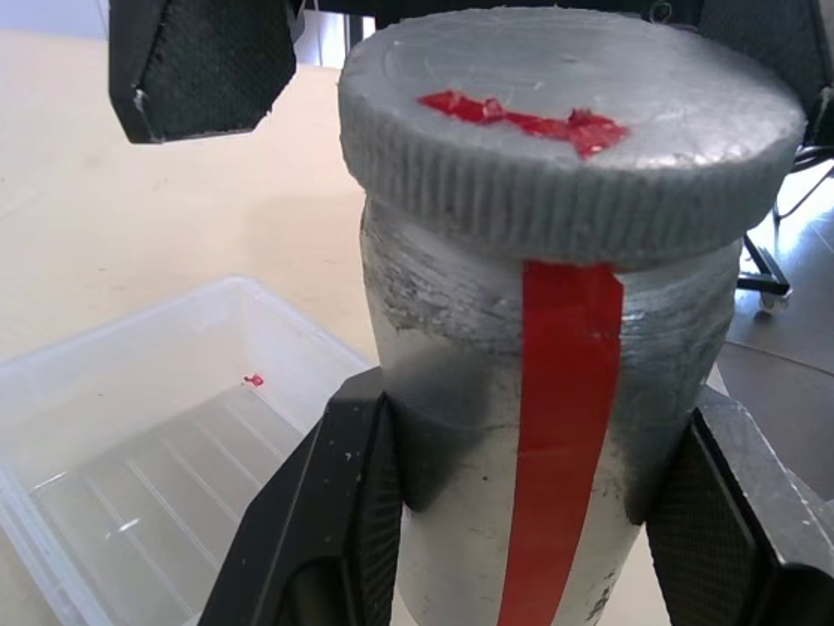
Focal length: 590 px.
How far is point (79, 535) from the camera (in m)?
0.17
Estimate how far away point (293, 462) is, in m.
0.07
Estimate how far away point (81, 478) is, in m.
0.19
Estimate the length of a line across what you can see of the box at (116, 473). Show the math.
Real size ≈ 13.1 cm
Opposite edges: (42, 595), (237, 278)
Size in the image = √((237 − 42)² + (595 − 278)²) = 372 px
